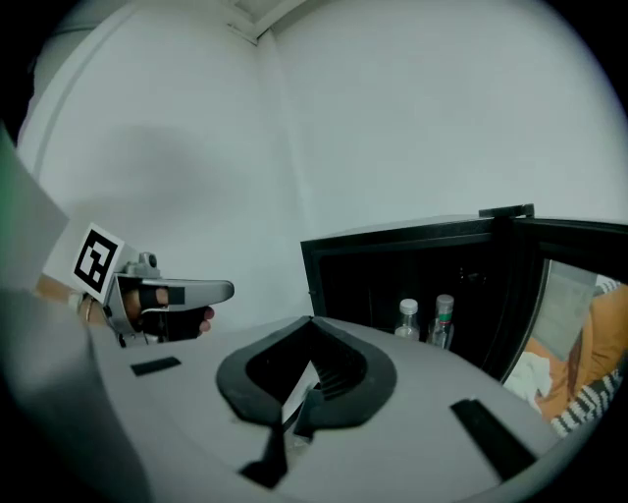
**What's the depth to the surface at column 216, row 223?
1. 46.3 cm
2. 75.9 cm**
1. 46.3 cm

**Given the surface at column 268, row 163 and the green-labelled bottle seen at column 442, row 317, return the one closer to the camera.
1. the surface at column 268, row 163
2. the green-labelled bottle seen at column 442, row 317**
2. the green-labelled bottle seen at column 442, row 317

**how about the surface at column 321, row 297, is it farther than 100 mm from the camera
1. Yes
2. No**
1. Yes

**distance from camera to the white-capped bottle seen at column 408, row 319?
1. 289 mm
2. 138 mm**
1. 289 mm

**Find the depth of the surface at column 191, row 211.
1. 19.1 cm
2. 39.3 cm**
2. 39.3 cm

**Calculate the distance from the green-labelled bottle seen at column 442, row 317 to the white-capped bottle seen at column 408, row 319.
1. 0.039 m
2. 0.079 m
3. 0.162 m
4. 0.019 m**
2. 0.079 m

